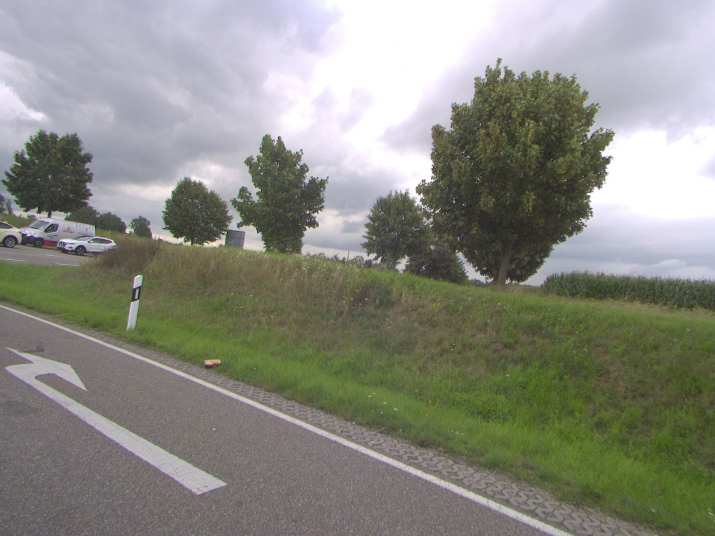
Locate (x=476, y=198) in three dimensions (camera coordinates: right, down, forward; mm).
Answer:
(4743, -2638, 17502)

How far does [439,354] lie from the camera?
24.6ft

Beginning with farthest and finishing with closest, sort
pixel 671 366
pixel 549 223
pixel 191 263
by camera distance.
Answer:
pixel 549 223 > pixel 191 263 > pixel 671 366

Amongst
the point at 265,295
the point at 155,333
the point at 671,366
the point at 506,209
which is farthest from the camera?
the point at 506,209

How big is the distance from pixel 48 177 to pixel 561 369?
5323cm

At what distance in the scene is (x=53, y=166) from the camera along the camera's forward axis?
147ft

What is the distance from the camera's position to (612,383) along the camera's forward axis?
5.89 m

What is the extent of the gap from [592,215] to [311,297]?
37.6 feet

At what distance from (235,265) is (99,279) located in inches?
200

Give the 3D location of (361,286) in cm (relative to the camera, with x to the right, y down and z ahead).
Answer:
(8, 40, 984)

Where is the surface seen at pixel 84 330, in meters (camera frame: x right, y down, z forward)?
(-4.85, 1.07, 7.98)

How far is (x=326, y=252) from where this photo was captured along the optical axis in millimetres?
12155

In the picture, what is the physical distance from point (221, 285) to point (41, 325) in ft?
15.9

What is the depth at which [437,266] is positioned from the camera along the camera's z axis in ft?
209

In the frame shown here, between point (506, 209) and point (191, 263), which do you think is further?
point (506, 209)

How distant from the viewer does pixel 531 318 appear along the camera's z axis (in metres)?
7.58

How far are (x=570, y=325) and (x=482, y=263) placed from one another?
30908 mm

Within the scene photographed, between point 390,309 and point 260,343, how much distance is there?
2.70 meters

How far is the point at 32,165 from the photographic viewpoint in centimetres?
4679

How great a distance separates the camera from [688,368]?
18.8 ft

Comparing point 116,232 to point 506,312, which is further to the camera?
point 116,232

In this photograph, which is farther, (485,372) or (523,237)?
(523,237)

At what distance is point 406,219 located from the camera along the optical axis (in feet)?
142
